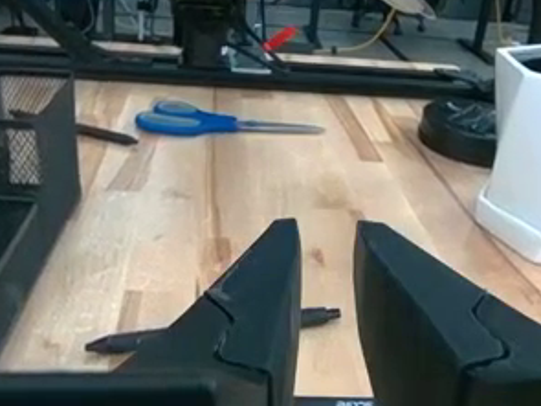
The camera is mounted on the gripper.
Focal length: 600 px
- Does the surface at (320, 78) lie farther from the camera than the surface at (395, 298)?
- Yes
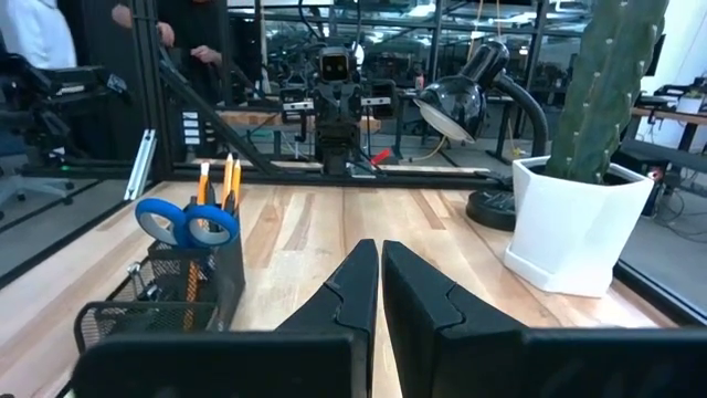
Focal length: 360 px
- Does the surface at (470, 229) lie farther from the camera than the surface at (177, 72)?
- No
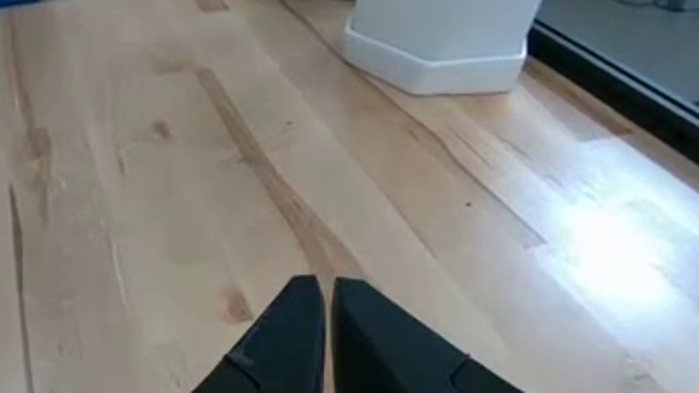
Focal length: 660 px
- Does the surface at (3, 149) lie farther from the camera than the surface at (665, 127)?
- No
